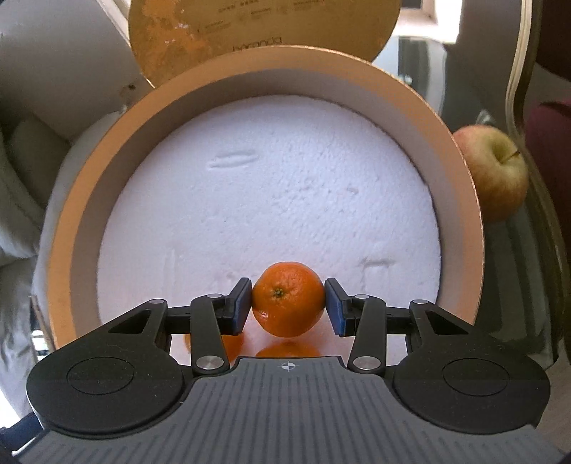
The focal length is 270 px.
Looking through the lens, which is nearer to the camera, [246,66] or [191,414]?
[191,414]

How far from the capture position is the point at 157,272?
208 mm

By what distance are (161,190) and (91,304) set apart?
15.1cm

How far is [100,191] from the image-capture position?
258 mm

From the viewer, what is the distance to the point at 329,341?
0.150 meters

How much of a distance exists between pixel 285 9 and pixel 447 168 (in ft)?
0.865

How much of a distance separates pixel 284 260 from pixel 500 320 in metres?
0.186

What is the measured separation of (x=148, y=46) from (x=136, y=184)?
0.218 meters

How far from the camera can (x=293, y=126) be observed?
23.0 cm

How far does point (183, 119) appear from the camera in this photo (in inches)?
10.79

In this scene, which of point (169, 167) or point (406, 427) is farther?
point (169, 167)

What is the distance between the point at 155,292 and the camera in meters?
0.199

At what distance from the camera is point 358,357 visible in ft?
0.206

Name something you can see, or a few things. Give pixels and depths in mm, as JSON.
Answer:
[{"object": "foam", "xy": [271, 186], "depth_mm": 211}]

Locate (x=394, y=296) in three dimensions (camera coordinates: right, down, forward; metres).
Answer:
(0.064, 0.038, 0.156)

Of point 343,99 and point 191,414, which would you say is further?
point 343,99

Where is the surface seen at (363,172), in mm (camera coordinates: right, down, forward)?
(54, -47, 194)

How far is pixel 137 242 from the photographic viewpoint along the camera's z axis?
0.229 m
